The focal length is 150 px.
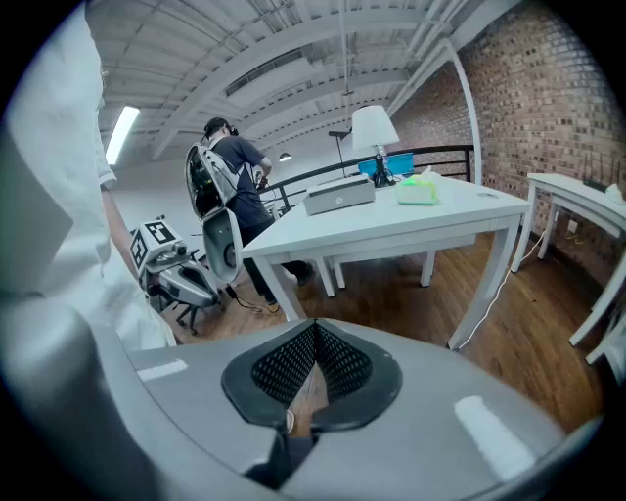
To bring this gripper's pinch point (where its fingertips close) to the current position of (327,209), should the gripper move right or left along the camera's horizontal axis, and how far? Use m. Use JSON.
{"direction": "right", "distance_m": 0.049}

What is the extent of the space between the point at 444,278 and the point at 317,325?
1.333 m

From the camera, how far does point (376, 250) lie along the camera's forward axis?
0.335m

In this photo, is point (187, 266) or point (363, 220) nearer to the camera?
point (187, 266)

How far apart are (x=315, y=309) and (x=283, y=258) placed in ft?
2.894

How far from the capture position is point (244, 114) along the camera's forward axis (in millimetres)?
2771

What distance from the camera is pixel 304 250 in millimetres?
376

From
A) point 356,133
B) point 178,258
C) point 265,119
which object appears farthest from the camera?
point 265,119

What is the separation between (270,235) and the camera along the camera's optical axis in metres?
0.463

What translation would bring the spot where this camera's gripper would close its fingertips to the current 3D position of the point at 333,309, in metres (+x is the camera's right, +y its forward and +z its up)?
(0.150, 0.985, -0.444)

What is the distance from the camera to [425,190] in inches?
12.16

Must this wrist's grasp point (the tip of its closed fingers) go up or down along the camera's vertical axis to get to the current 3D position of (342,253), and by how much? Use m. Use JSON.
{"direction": "up", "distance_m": 0.034}

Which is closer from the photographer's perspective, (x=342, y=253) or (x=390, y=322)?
(x=342, y=253)

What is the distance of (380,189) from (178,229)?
12.631 ft

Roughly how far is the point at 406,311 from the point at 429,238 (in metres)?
0.826

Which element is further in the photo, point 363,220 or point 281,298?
point 281,298

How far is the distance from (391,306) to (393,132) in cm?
102.7

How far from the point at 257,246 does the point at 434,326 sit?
1.052 m

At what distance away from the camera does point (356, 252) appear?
34.1cm

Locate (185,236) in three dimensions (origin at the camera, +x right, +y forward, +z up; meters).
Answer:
(-2.928, 2.719, 0.217)

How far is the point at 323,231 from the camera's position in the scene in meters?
0.353

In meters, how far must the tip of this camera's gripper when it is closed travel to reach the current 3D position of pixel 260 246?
0.337

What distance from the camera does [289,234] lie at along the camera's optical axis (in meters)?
0.411

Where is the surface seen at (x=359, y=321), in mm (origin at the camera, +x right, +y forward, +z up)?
(307, 928, -519)

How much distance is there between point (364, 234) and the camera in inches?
12.03

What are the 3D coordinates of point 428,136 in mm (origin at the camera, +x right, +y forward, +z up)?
(2487, 2290, 2385)

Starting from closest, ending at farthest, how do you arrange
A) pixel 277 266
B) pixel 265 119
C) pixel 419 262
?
pixel 277 266, pixel 419 262, pixel 265 119
